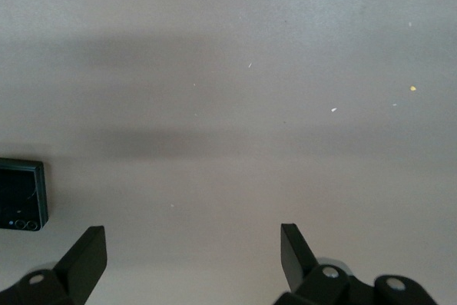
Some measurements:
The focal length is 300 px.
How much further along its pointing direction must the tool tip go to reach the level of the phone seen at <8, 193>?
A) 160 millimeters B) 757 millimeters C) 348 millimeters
A) 160 millimeters
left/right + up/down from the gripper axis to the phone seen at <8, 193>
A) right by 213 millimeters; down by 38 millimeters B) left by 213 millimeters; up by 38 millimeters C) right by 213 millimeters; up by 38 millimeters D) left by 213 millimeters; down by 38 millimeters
D) left by 213 millimeters; down by 38 millimeters
